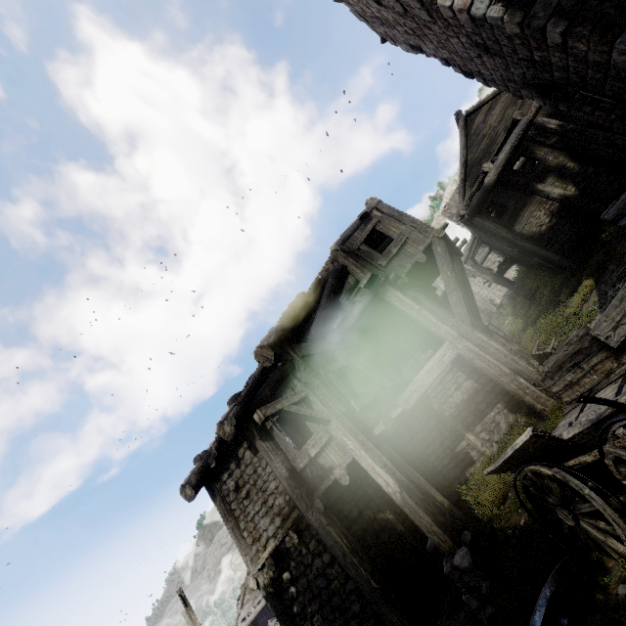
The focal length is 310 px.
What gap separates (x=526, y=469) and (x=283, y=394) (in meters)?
5.46

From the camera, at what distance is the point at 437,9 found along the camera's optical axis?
7.43 metres

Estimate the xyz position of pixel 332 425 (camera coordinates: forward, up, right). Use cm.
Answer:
(581, -210, 35)

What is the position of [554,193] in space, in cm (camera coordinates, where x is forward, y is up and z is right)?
(1484, 568, 1143)

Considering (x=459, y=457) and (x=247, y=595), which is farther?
(x=247, y=595)

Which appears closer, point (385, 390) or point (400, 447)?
point (385, 390)

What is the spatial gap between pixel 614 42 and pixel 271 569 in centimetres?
1284

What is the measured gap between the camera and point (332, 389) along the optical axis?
7695mm

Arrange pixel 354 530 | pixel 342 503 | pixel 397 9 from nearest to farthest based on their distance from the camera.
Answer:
pixel 354 530, pixel 342 503, pixel 397 9

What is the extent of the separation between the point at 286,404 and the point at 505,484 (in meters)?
5.61

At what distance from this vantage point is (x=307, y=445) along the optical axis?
7.52 meters

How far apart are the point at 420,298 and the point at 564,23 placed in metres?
7.03

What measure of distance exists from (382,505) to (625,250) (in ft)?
34.2

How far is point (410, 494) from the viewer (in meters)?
5.11

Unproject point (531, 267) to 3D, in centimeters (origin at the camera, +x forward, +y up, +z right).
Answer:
(2567, 373, 1793)

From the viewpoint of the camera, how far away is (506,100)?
1602 centimetres

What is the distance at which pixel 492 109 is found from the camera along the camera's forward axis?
1633cm

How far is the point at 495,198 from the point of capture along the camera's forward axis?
1650cm

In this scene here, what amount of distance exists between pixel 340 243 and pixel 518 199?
34.2 ft

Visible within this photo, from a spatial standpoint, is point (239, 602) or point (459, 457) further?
point (239, 602)

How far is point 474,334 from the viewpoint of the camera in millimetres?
9852

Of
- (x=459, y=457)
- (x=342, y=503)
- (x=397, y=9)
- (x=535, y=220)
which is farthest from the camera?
(x=535, y=220)

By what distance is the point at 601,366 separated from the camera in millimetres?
4145
